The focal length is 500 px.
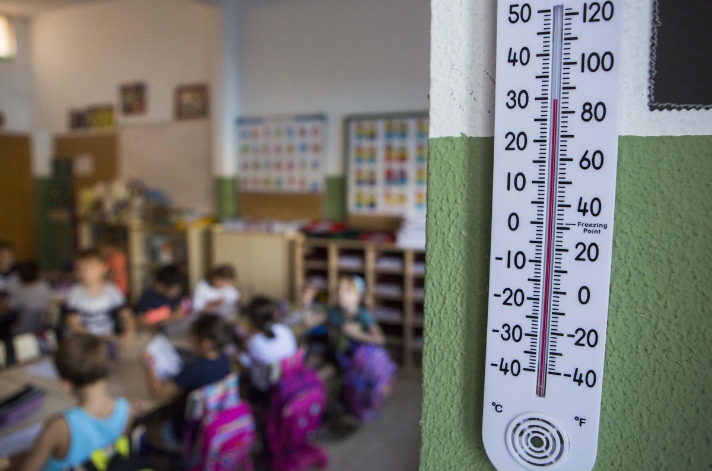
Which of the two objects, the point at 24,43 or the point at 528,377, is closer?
the point at 528,377

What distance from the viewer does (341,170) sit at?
196 inches

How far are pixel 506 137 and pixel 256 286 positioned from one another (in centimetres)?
446

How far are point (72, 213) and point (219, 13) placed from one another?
3473mm

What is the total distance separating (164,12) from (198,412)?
514 centimetres

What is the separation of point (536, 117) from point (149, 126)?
19.8ft

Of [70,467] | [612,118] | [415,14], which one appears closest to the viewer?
[612,118]

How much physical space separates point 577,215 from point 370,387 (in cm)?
266

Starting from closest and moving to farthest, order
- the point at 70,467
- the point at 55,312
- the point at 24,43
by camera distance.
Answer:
the point at 70,467, the point at 55,312, the point at 24,43

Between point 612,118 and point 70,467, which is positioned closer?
point 612,118

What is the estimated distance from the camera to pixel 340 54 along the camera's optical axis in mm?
4871

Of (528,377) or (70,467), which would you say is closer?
(528,377)

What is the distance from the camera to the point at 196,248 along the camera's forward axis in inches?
208

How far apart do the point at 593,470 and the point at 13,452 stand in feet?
6.46

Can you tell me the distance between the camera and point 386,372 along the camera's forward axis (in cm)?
319

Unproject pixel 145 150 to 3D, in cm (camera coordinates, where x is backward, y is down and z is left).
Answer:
(-602, -103, 254)

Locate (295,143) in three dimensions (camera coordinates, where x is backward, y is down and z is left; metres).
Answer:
(-5.13, -0.95, 0.62)

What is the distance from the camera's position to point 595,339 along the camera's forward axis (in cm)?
72

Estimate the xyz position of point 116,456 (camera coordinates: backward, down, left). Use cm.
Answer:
(-162, 72, 78)

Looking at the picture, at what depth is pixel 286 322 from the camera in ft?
11.1

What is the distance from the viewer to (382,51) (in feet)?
15.3

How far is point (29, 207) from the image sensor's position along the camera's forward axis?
274 inches

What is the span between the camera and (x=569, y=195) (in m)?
0.72
